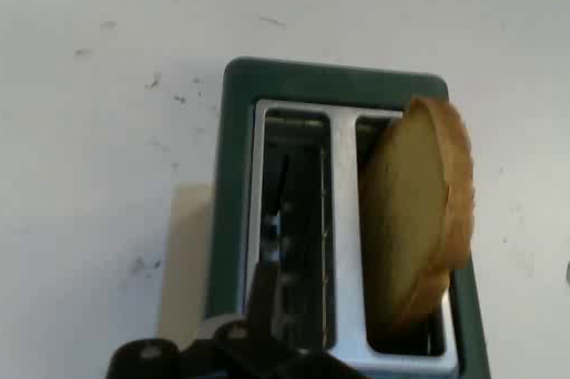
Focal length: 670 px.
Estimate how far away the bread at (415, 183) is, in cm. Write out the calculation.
True size ≈ 10.5 cm
Edges: (412, 98), (421, 322)
Size in the image = √((421 − 412)² + (322 − 98)²) = 224 px
Distance from the camera = focal length × true size ÷ size in the image = 670 × 10.5 ÷ 224 = 31.4 cm
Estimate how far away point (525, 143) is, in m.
0.556
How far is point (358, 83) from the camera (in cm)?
36.0
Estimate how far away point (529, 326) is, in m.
0.468
